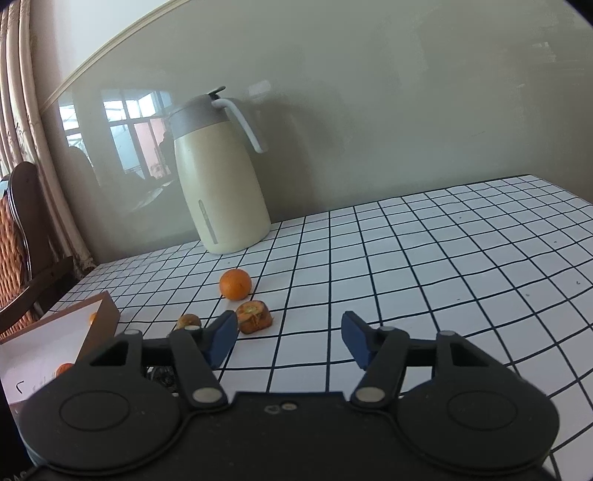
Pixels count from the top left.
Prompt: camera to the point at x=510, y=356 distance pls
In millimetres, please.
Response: 143

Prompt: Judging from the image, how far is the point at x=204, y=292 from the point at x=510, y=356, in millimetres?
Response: 361

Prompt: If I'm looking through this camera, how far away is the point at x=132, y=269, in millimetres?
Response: 542

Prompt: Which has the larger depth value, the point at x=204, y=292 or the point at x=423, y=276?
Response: point at x=204, y=292

